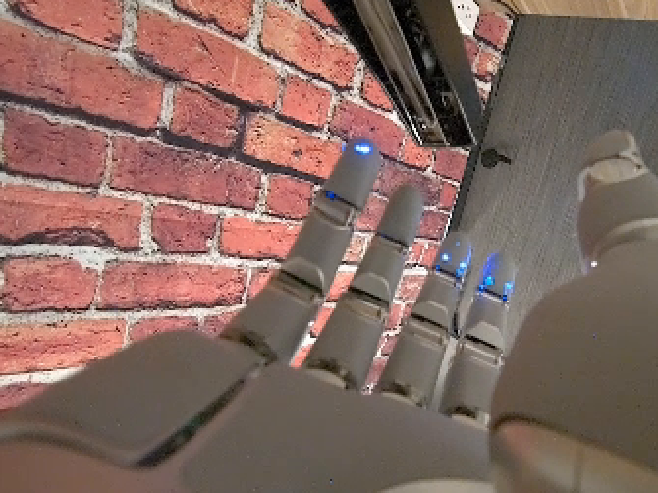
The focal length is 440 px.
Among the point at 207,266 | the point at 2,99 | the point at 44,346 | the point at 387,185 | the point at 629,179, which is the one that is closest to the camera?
the point at 629,179

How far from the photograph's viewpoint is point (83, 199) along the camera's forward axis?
22.21 inches

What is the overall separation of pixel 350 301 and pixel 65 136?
505 millimetres

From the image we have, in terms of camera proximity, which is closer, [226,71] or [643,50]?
[226,71]

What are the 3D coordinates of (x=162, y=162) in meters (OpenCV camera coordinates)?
(-0.189, -0.090, 0.604)

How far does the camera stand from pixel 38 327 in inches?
22.39

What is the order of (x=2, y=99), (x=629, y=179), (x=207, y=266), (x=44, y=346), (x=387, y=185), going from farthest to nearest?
(x=387, y=185) → (x=207, y=266) → (x=44, y=346) → (x=2, y=99) → (x=629, y=179)

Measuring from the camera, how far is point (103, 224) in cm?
58.1

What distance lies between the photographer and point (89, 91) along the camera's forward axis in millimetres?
544

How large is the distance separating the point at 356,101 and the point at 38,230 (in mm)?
459

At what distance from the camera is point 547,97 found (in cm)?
163.9

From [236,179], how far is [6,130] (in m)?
0.23

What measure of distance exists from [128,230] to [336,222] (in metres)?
0.52

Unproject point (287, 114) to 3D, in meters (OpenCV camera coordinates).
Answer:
(-0.051, -0.175, 0.693)

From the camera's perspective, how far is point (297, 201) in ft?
2.42

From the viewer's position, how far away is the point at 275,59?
0.66m

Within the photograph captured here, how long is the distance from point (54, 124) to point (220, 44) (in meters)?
0.20

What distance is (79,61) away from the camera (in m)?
0.53

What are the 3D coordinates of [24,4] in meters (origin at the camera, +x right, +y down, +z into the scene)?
(-0.263, -0.198, 0.500)

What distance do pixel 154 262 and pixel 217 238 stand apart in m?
0.08

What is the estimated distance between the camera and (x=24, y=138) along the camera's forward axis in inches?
20.56

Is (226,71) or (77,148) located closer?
(77,148)

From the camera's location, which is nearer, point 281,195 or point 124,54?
point 124,54
